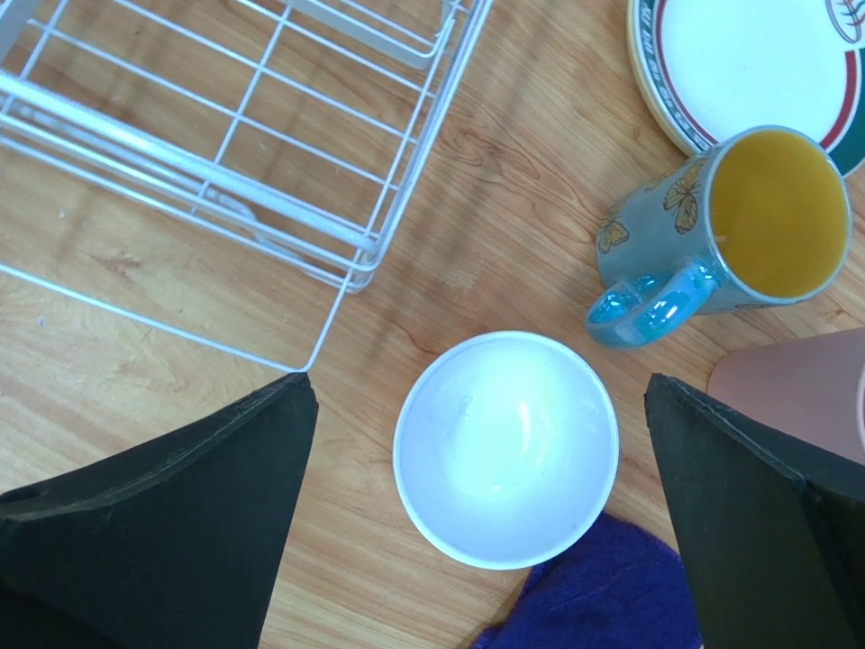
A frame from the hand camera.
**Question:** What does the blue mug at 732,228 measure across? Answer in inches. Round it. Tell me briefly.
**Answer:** Close to 3 inches.

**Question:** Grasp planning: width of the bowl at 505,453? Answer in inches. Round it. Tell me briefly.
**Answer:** Best guess: 5 inches.

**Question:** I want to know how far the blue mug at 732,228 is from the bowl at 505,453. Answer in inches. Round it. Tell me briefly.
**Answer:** 8 inches

